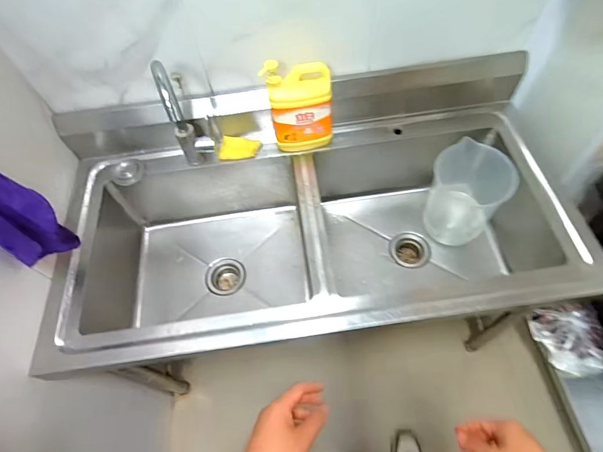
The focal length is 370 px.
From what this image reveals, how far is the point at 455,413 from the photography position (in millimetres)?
1291

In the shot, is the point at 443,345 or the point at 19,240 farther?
the point at 443,345

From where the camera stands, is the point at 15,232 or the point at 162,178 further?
the point at 162,178

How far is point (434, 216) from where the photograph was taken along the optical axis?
105.0 cm

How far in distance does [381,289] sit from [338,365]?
539mm

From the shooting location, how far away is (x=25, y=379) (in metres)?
0.724

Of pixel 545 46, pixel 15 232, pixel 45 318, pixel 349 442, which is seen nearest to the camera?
pixel 15 232

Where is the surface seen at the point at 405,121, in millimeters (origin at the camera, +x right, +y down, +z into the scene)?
(282, -283, 1008)

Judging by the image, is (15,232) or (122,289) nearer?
(15,232)

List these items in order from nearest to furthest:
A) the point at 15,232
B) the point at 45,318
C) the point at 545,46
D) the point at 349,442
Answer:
the point at 15,232
the point at 45,318
the point at 545,46
the point at 349,442

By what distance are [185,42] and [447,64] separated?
65.7 cm

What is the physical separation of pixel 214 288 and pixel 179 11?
697mm

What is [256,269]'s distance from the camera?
43.28 inches

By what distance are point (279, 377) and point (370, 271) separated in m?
0.645

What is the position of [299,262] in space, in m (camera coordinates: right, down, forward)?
(-0.005, 0.109, 1.106)

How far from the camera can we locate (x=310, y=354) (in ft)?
4.674

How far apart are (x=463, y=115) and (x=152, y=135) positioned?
0.867 metres

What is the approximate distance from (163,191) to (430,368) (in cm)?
109.0

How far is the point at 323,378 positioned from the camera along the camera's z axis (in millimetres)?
1393

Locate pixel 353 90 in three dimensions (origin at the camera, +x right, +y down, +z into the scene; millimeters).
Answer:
(132, -344, 947)

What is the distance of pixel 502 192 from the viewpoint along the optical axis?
926mm

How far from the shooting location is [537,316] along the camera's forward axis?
1232 mm

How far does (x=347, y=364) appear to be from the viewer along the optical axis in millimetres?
1395
